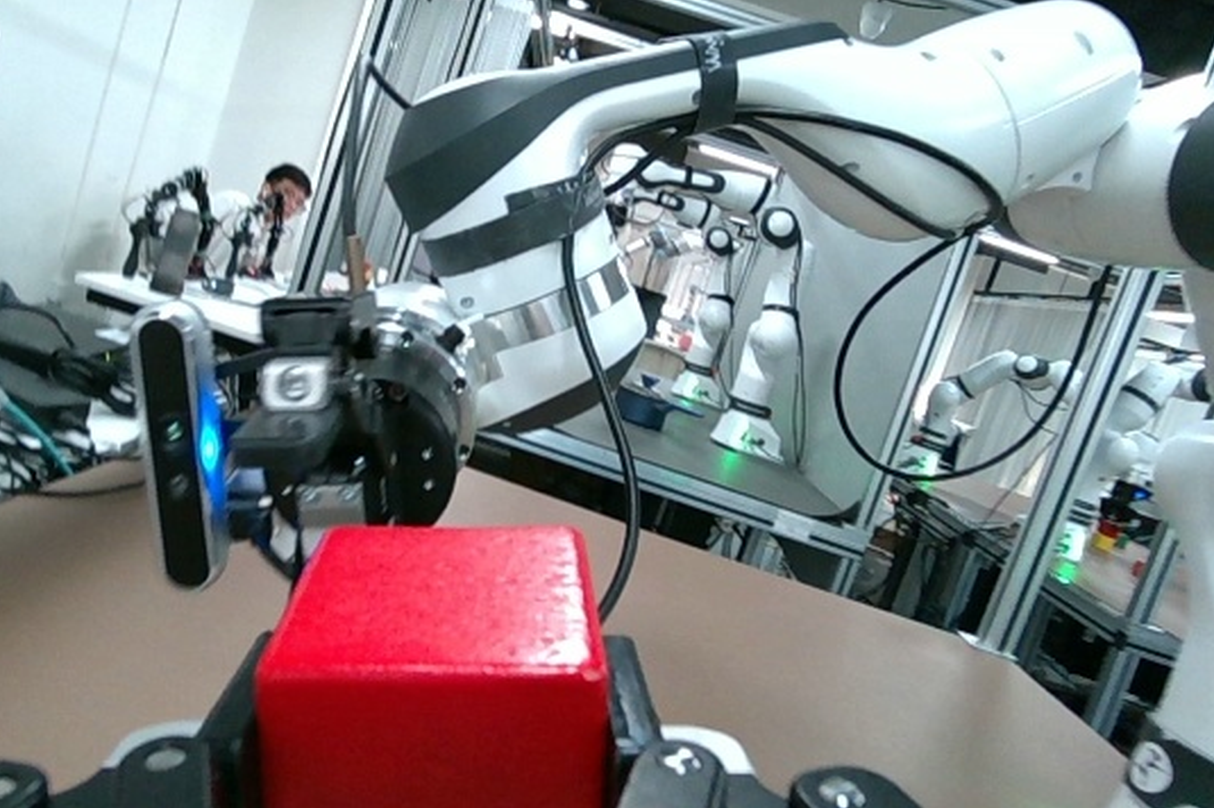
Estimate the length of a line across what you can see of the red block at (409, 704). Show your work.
Real span ≈ 4.9 cm
Opposite edges: (257, 704), (607, 704)
Apparent span = 607 - 257 = 350 px
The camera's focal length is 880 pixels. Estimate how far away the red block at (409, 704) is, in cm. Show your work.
Depth = focal length · real span / apparent span = 880 · 4.9 / 350 = 12.3 cm
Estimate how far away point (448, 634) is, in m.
0.129
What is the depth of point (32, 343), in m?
1.100
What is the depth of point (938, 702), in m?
1.047
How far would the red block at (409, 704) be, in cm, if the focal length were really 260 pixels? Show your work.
Depth = focal length · real span / apparent span = 260 · 4.9 / 350 = 3.6 cm
